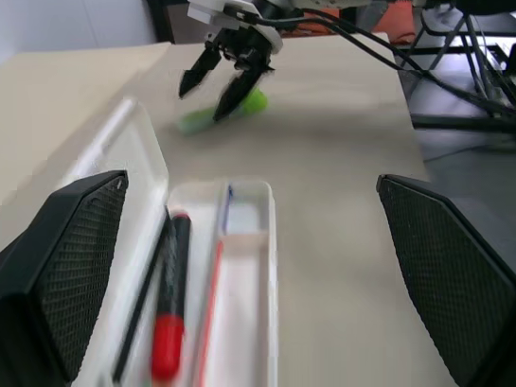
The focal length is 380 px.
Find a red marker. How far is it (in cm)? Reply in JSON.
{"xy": [169, 330], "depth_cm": 20.8}
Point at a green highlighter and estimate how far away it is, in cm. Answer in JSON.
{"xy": [194, 122], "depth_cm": 42.5}
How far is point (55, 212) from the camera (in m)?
0.07
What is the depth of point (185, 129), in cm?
42.9
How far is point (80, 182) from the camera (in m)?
0.09
